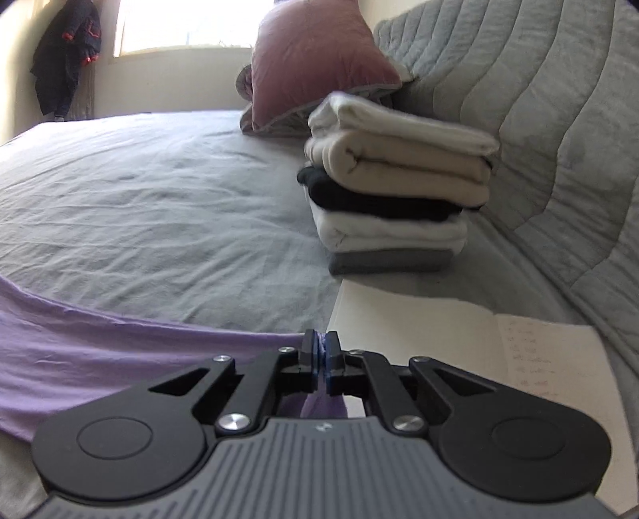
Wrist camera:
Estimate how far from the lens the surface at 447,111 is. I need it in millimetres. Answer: approximately 579 millimeters
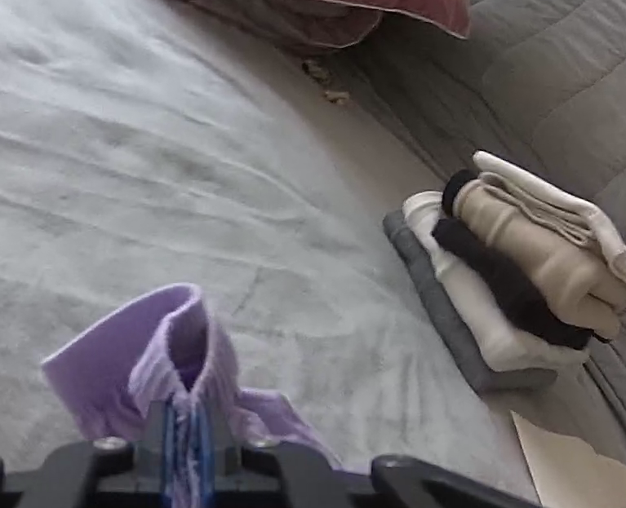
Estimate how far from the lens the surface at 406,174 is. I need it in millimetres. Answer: approximately 819 millimeters
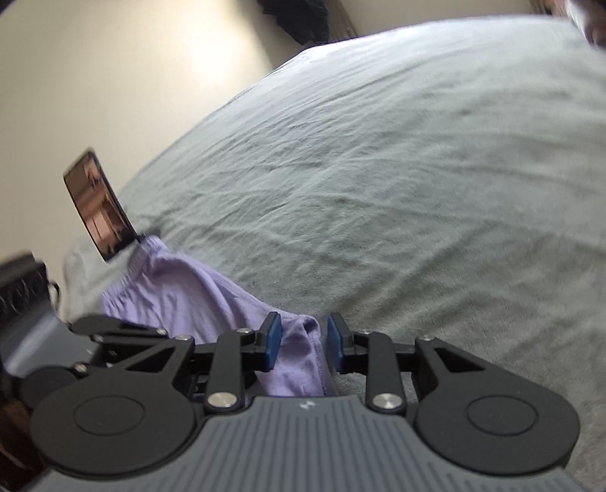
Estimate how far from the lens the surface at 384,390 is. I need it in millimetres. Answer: approximately 62 millimeters
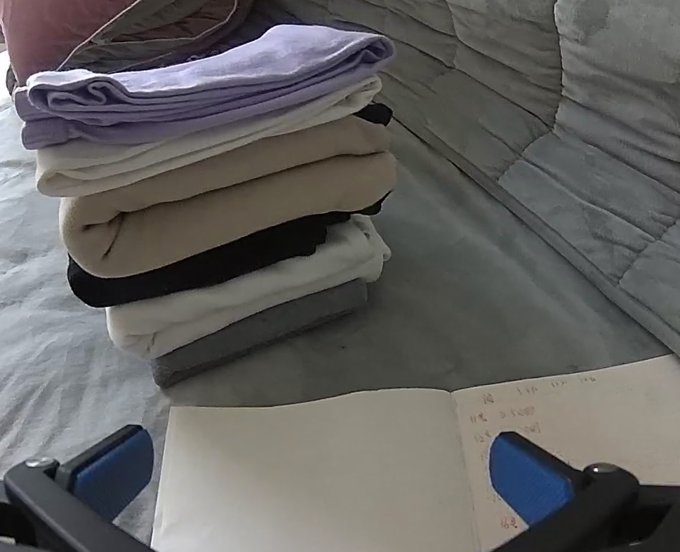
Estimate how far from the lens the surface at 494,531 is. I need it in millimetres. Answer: approximately 215 millimeters
